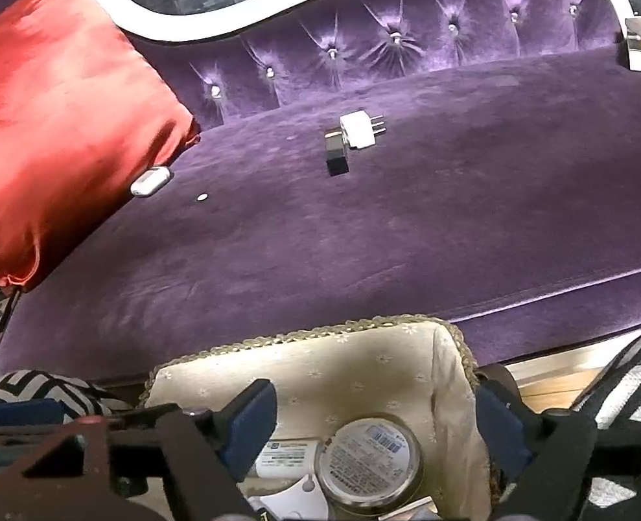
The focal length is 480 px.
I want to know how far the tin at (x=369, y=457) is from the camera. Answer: It's roughly 30.8 cm from the lens.
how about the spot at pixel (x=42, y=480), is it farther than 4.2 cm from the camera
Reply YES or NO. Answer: YES.
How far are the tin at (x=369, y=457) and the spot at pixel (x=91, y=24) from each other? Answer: The distance is about 69.1 cm.
